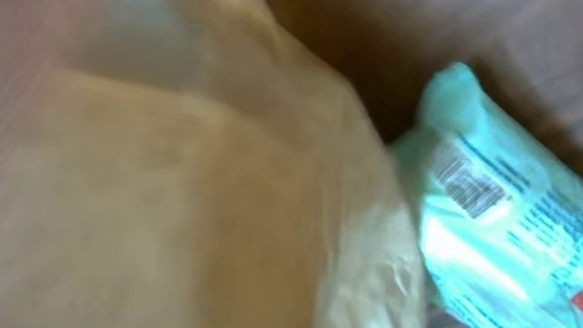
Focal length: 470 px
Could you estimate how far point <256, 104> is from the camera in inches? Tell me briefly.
Looks like 8.3 in.
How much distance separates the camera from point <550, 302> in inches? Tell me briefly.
6.1 in.
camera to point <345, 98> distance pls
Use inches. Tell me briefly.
Depth: 7.3 in.
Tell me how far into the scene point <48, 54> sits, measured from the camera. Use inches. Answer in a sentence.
It's 10.2 in away.
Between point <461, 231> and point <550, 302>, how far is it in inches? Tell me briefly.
Around 1.5 in.
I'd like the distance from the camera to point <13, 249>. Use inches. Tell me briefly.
Close to 14.9 in.
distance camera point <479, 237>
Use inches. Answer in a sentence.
It's roughly 6.2 in from the lens.
